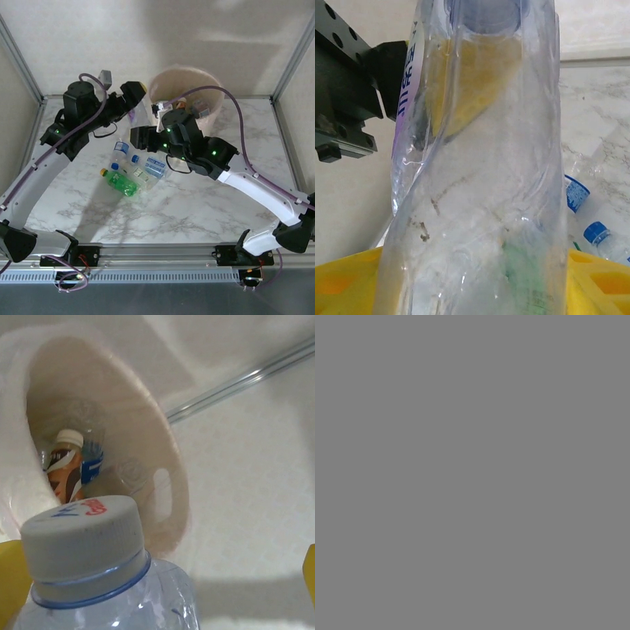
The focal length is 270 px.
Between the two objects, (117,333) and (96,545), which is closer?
(96,545)

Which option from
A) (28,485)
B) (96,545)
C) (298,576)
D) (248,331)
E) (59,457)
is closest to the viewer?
(96,545)

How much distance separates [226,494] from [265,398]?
288mm

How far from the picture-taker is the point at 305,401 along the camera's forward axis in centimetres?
68.1

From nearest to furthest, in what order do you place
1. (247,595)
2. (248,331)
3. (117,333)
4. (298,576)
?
(117,333) < (248,331) < (298,576) < (247,595)

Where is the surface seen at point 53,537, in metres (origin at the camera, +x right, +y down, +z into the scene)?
(-0.030, 0.019, 0.079)

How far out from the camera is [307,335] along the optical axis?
650 millimetres

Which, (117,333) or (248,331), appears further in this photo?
(248,331)

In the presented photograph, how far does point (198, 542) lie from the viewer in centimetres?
78.6

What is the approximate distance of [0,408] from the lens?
209 mm

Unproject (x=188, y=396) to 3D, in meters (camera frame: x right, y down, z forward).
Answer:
(0.092, -0.230, 0.803)

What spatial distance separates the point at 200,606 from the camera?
75.9 cm

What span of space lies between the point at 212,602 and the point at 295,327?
0.733 metres

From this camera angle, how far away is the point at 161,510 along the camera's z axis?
386 millimetres

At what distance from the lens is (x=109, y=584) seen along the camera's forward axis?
8.2 centimetres

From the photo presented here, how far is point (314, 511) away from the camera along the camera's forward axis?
2.094 feet

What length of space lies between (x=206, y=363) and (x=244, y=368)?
0.127 metres

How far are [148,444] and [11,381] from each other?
0.242m

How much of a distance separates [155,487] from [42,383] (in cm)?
20.6

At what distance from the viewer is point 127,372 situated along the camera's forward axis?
0.369 metres

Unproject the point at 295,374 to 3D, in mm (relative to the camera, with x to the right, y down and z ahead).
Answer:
(369, -262, 702)

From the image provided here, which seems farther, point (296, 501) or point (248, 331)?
point (296, 501)

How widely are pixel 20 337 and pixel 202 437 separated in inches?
25.49
